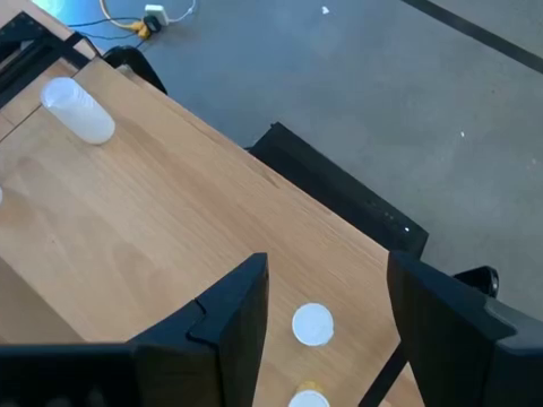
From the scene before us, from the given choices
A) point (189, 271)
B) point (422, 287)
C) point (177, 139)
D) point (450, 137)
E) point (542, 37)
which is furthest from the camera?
point (542, 37)

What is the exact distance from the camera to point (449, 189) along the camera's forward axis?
4.269ft

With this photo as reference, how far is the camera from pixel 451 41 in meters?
1.511

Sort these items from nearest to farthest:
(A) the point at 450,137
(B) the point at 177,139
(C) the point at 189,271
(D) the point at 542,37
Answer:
1. (C) the point at 189,271
2. (B) the point at 177,139
3. (A) the point at 450,137
4. (D) the point at 542,37

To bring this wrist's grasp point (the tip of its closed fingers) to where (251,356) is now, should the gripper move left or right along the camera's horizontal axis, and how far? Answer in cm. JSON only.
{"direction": "left", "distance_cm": 2.3}

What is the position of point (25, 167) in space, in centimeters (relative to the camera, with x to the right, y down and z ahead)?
(-22.7, -3.3, 35.4)

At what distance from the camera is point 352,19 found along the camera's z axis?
1594mm

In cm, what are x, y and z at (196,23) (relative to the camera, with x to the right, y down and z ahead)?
(-33.3, -80.7, 165.8)

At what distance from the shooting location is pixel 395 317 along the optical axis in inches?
3.83

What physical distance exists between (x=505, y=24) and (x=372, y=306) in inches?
70.00

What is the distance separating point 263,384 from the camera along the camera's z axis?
11.00 inches

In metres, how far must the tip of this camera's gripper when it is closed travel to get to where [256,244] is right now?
0.209

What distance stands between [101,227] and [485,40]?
1744mm

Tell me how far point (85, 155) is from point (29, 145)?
0.185 ft

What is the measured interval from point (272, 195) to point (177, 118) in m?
0.121

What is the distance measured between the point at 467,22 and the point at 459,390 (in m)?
1.880

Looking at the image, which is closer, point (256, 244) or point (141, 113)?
point (256, 244)

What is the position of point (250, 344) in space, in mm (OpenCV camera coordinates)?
(-4, 31, 81)

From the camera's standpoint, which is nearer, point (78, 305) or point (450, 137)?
point (78, 305)

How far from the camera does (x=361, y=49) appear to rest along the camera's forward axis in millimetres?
1540

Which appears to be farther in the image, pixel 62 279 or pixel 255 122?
pixel 255 122

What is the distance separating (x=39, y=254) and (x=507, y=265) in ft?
4.406

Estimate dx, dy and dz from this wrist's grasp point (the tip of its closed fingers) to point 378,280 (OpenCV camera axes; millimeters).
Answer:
(69, 45, 186)

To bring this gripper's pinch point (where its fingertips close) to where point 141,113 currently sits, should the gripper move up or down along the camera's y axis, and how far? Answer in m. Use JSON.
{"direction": "up", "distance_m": 0.105}

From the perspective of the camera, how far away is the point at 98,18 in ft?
5.239

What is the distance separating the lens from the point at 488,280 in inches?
15.14

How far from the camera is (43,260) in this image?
32.6 centimetres
